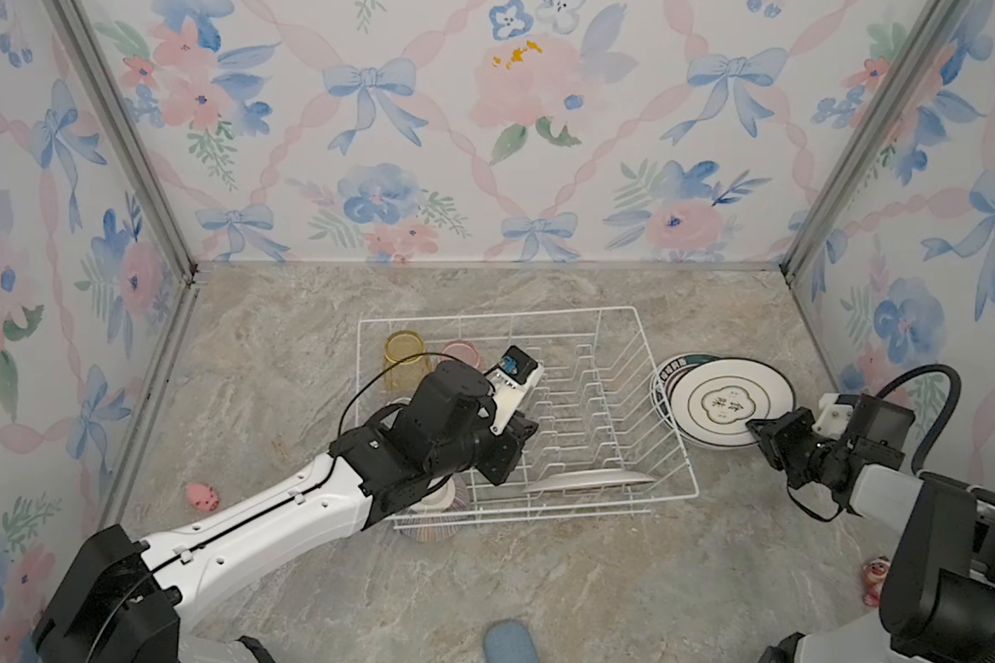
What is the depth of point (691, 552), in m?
0.884
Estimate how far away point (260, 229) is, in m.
1.202
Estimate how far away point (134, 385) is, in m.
1.094
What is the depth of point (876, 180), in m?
1.040
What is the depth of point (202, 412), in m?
1.025
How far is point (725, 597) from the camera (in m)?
0.849
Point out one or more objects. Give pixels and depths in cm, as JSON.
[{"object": "white plate in rack", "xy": [598, 477], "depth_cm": 81.8}, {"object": "white ribbed bowl", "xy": [441, 499], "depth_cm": 85.3}, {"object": "yellow translucent plastic cup", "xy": [403, 345], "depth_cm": 98.8}, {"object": "white wire dish rack", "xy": [610, 433], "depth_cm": 98.0}, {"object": "pink translucent plastic cup", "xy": [460, 349], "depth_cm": 96.8}]
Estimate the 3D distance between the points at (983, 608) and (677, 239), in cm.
85.6
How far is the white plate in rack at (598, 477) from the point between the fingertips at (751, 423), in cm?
29.4
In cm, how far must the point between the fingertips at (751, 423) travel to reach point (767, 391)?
6.5
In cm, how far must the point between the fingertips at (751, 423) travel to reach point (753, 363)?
10.6
